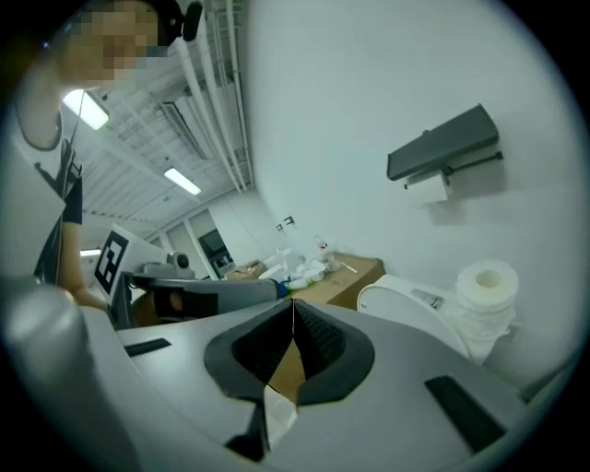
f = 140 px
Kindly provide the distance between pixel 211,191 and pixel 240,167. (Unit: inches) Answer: 55.6 in
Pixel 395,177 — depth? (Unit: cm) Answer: 31.4 cm
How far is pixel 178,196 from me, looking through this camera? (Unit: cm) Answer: 285.6 cm
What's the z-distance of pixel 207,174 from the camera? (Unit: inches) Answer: 111.9 in
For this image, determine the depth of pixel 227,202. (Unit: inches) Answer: 156.1 in
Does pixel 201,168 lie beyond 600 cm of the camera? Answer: no
